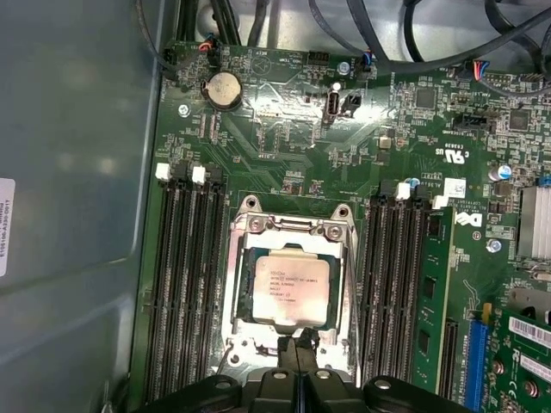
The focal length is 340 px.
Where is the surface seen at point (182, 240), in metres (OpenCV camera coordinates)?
(-0.055, 0.017, 0.203)

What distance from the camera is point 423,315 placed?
0.193 metres

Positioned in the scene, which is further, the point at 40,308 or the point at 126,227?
the point at 126,227

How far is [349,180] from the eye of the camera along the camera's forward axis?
0.680ft

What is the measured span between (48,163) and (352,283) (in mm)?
162

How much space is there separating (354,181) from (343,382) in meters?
0.127

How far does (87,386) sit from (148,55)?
0.590ft

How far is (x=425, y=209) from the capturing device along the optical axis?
7.78 inches

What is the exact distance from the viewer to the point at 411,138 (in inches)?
8.18

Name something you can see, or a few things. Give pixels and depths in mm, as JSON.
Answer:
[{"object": "cpu", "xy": [289, 289], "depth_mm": 197}]

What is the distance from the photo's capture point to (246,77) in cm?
20.9

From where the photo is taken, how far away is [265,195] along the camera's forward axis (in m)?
0.207

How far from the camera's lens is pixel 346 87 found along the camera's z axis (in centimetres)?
20.9

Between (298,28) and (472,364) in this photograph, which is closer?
(472,364)

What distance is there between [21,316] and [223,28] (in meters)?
0.194

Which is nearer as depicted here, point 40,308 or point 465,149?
point 40,308

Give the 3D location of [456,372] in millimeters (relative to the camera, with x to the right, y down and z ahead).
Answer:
(109, 96, 202)

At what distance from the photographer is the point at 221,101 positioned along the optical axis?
204mm
